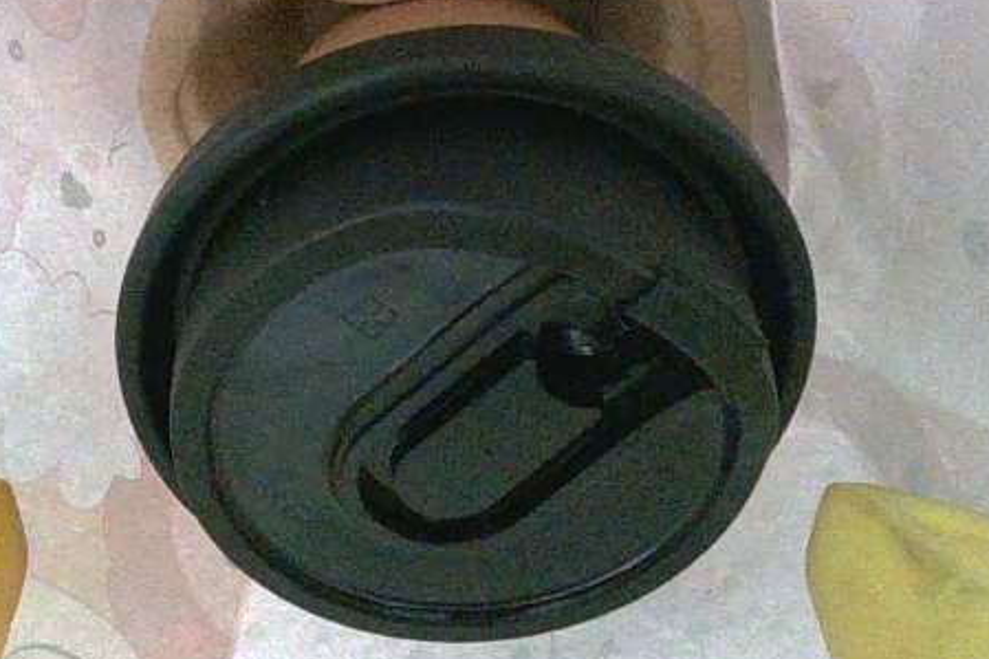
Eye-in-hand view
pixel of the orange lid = no orange lid visible
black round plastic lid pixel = 465,349
